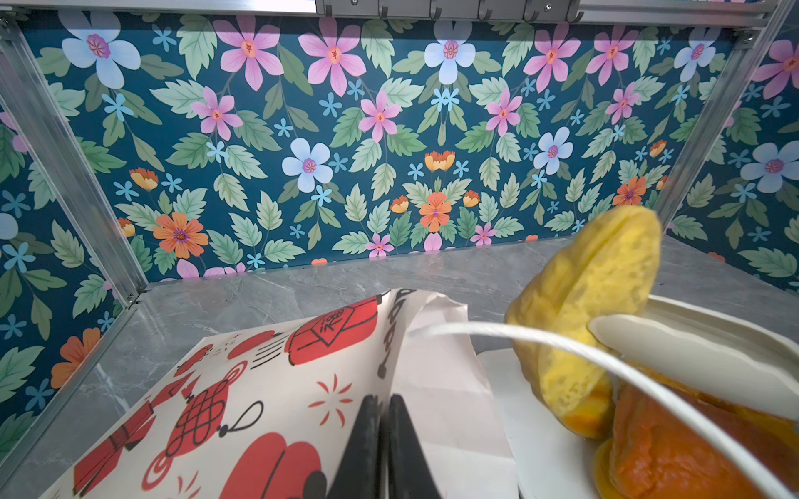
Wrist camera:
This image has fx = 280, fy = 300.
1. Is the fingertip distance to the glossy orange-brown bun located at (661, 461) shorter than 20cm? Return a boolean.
False
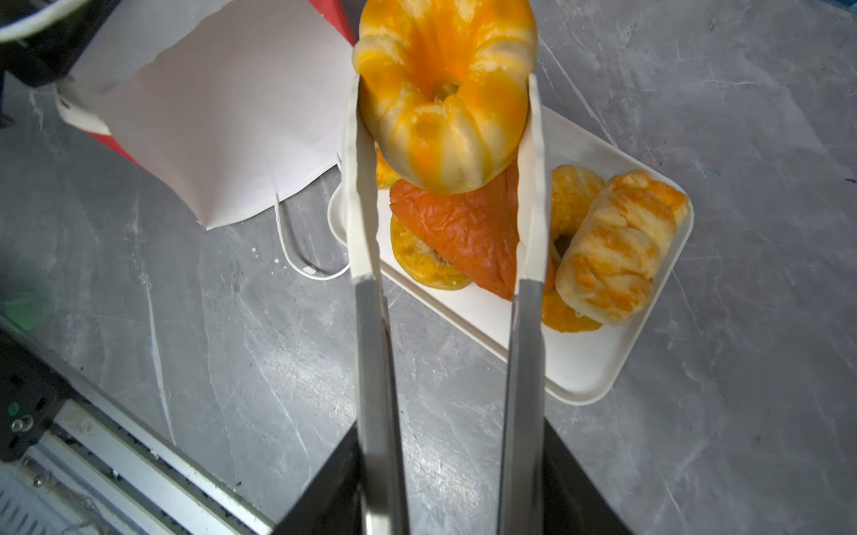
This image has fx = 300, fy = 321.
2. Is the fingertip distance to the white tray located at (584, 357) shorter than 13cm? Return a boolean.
False
